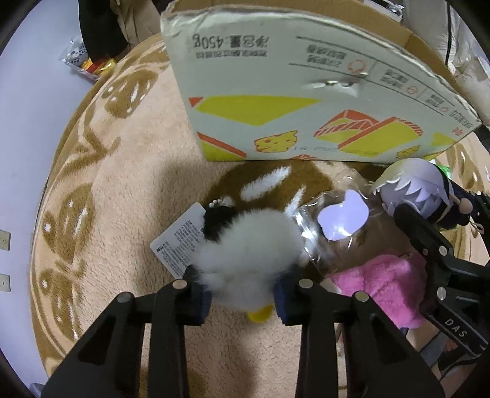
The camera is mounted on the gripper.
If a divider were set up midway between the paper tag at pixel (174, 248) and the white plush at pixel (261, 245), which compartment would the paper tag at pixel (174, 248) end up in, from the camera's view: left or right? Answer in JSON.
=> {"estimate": "left"}
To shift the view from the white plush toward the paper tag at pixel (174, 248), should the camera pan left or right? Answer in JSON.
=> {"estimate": "left"}
